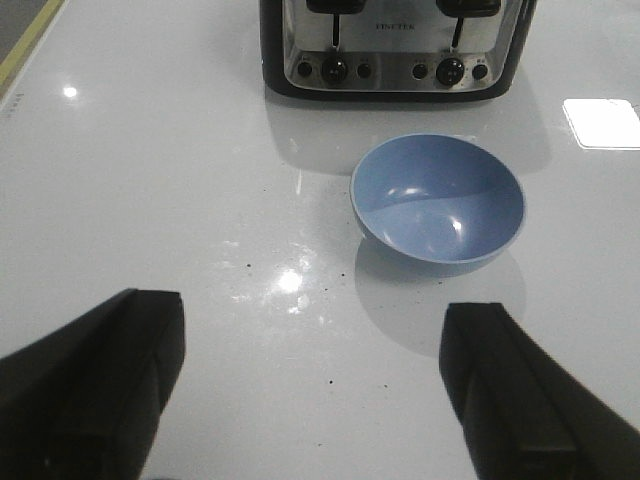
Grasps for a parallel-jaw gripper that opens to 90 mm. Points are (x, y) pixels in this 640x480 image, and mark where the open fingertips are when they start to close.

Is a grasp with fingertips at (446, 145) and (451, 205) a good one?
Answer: Yes

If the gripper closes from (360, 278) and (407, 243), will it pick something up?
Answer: Yes

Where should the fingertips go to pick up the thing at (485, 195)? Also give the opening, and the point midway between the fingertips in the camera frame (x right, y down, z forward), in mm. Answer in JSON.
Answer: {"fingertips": [[342, 254], [400, 240]], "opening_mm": 48, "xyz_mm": [39, 23, 380]}

